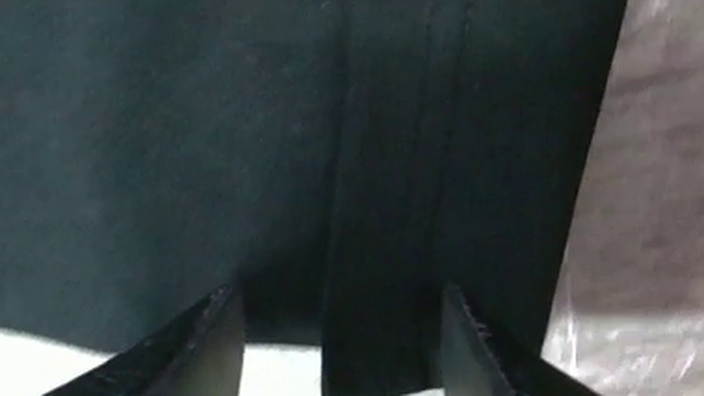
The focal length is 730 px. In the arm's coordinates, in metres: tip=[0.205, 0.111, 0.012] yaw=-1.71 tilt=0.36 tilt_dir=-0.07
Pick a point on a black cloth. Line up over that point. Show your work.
Black cloth: pixel (121, 43)
Spot straight below the gripper: (340, 299)
Gap right in the image ≈ -0.037 m
Gap up in the image ≈ 0.053 m
Image right, in the arm's axes = (cos(yaw), sin(yaw)) = (cos(-1.71), sin(-1.71)) = (-0.139, -0.990)
Image up, in the arm's axes = (-sin(yaw), cos(yaw)) = (0.990, -0.139)
Move = gap right · image right + gap up · image up = -0.037 · (-0.139, -0.990) + 0.053 · (0.990, -0.139) = (0.058, 0.029) m
Target = tip + move = (0.205, 0.111) + (0.058, 0.029) = (0.263, 0.140) m
Distance to move = √(0.058² + 0.029²) = 0.065 m
Lined up to begin with (within 0.02 m)? 0.065 ≥ 0.02, so no
